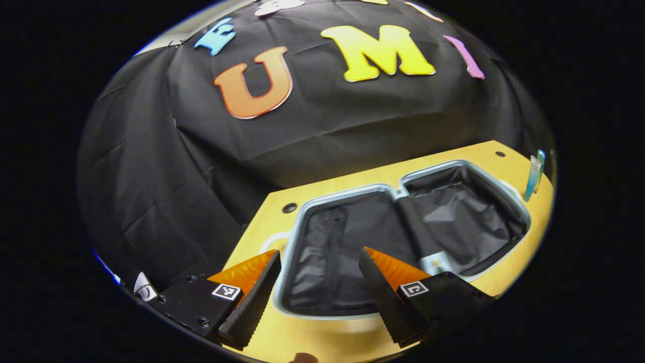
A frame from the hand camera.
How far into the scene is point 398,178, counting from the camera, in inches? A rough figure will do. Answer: Roughly 18in from the viewpoint.
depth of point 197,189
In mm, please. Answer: 545mm or so.
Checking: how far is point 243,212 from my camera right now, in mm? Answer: 710mm, roughly.
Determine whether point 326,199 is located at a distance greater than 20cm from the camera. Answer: yep
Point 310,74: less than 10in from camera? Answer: nope
